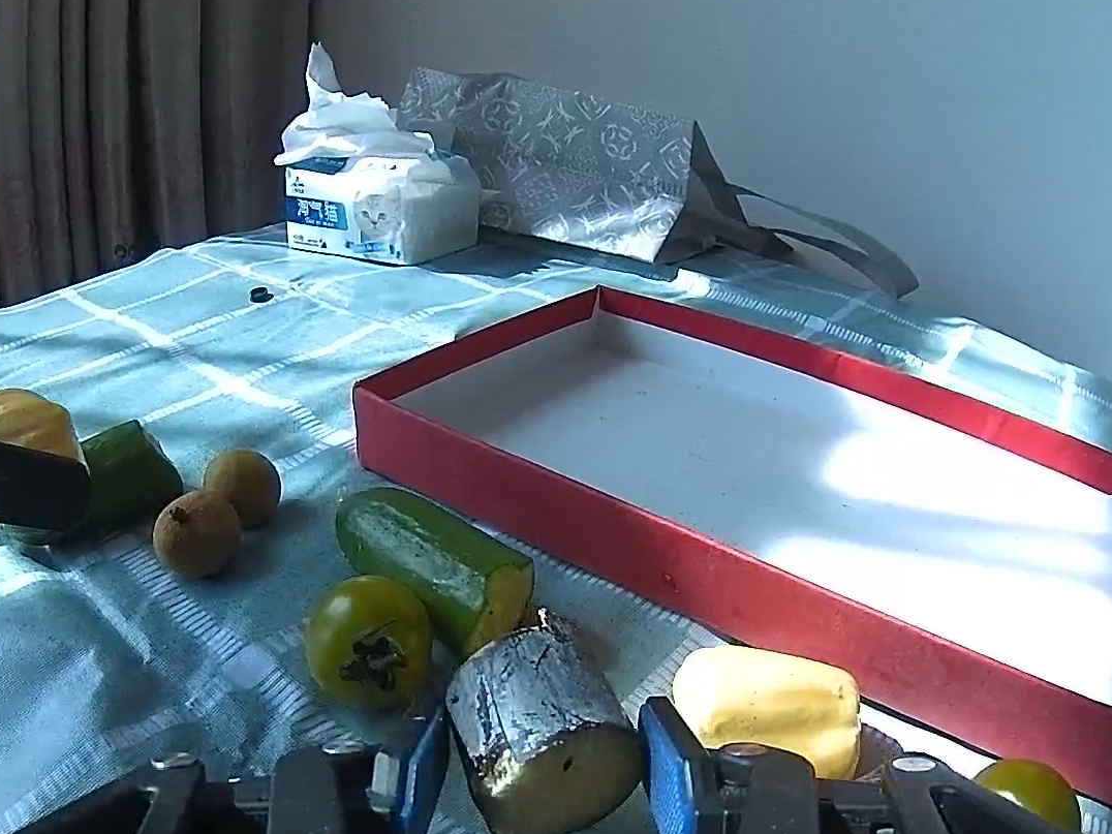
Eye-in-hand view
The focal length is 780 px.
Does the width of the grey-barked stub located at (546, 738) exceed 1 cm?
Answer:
Yes.
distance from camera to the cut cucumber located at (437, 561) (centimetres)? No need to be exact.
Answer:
21 cm or so.
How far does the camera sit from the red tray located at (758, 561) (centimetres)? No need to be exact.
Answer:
Looks like 21 cm.
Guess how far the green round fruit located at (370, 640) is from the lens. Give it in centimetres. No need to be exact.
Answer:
18 cm or so.
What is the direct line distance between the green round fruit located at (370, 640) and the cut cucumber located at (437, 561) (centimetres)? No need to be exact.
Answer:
That's roughly 4 cm.
